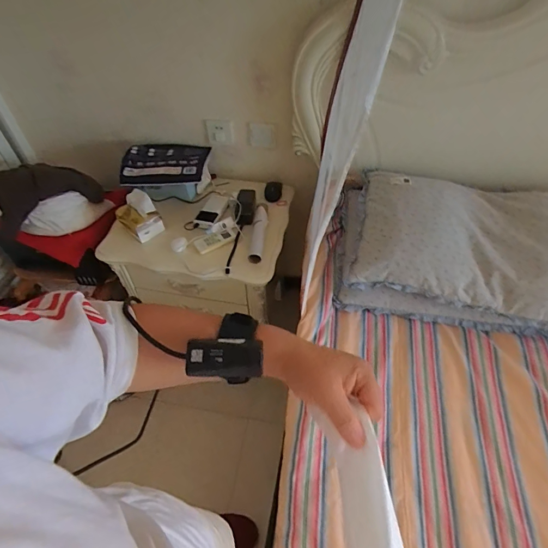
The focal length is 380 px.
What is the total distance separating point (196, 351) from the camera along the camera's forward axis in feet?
1.111

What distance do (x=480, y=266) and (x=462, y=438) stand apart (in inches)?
17.67

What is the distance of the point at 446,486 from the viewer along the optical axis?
2.691ft

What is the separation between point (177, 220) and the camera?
1.274 meters

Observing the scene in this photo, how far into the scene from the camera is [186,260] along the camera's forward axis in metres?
1.155

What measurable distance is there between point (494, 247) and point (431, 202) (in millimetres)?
207

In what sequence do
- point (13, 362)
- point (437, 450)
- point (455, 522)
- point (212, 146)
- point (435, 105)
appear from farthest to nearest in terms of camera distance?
1. point (212, 146)
2. point (435, 105)
3. point (437, 450)
4. point (455, 522)
5. point (13, 362)

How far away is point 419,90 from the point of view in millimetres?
1090

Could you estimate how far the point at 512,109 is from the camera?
3.681ft

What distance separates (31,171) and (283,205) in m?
0.781

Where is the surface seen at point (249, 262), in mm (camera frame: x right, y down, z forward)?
(-73, -34, 1141)

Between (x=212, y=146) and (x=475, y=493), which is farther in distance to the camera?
(x=212, y=146)

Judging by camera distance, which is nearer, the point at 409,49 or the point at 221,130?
the point at 409,49

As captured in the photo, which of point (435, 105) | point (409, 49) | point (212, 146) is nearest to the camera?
point (409, 49)

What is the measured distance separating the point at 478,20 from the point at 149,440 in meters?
1.741

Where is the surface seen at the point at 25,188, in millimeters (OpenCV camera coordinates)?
(-738, -255, 1124)

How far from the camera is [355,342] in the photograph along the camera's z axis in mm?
1031

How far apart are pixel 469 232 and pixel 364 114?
515mm

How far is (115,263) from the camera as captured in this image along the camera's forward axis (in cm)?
117.2

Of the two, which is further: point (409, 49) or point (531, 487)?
point (409, 49)

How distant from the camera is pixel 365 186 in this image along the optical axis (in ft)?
4.001

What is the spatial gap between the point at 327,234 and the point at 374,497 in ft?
3.215

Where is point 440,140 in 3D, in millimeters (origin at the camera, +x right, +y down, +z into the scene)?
(534, -428, 1211)
